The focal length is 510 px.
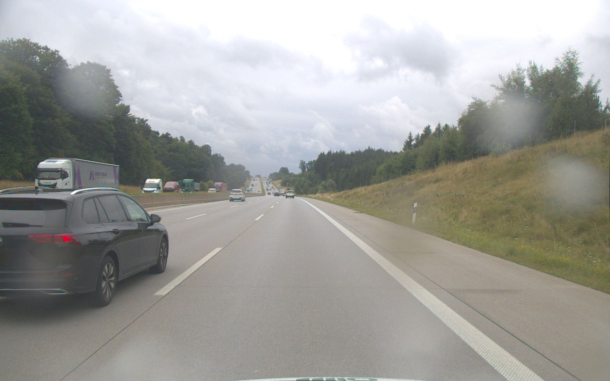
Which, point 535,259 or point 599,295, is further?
point 535,259

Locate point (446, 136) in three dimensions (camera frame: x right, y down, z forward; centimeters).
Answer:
(2075, -734, 7795)

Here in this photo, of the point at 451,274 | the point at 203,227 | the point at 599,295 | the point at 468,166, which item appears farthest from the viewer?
the point at 468,166

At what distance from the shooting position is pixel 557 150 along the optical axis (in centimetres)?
3252

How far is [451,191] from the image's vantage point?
3933 cm

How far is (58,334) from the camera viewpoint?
5.38 meters

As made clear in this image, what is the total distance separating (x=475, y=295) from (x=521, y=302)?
67 cm

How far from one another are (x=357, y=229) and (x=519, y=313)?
45.6ft

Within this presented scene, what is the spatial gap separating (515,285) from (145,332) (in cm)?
593

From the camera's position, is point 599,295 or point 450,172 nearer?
point 599,295

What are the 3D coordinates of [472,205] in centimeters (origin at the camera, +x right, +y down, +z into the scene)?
(938, 100, 2964)

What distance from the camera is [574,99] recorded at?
51348mm

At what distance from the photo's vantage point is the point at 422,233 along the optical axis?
18.7 metres

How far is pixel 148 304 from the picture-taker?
22.6ft

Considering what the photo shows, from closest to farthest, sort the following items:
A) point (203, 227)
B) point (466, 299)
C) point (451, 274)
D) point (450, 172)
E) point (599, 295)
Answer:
1. point (466, 299)
2. point (599, 295)
3. point (451, 274)
4. point (203, 227)
5. point (450, 172)

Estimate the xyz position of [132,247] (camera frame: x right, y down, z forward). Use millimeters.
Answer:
(-2574, 822, 7415)

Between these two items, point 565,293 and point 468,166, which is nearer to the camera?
point 565,293

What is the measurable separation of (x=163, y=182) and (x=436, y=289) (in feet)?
222

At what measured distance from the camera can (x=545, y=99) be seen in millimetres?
56509

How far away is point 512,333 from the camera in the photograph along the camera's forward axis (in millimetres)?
5621

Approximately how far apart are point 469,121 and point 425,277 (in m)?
59.7

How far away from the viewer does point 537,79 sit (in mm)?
56962

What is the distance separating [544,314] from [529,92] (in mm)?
55058
